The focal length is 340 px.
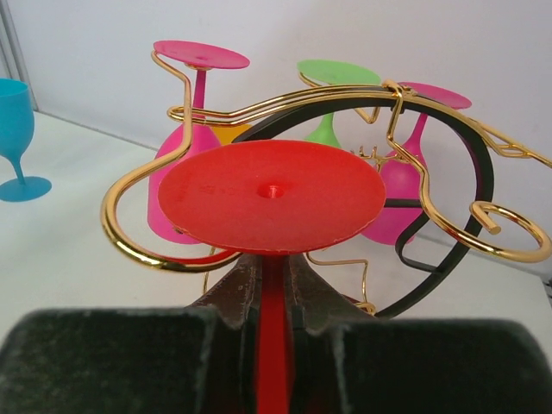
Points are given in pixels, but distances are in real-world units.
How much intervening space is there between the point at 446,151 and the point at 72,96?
79.6cm

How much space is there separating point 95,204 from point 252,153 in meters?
0.49

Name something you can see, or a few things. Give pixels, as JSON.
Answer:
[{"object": "inverted red glass", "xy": [272, 194]}]

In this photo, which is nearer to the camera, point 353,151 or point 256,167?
point 256,167

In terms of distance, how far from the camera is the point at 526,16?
41.1 cm

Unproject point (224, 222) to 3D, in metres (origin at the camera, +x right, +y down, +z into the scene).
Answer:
(-0.016, 0.005, 0.102)

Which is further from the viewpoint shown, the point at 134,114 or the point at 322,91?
the point at 134,114

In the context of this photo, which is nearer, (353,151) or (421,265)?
(421,265)

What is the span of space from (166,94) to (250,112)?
546mm

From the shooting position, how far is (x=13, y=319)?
35.9 centimetres

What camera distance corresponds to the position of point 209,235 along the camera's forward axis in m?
0.10

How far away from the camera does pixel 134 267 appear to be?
0.44 meters

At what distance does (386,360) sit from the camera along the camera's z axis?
0.103ft

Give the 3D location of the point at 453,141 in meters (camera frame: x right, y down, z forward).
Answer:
(0.268, -0.100, 0.514)

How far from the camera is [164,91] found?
66.9 centimetres

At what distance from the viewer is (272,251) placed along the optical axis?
95 millimetres

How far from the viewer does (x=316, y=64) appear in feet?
1.02

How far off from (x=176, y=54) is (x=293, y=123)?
0.12 meters
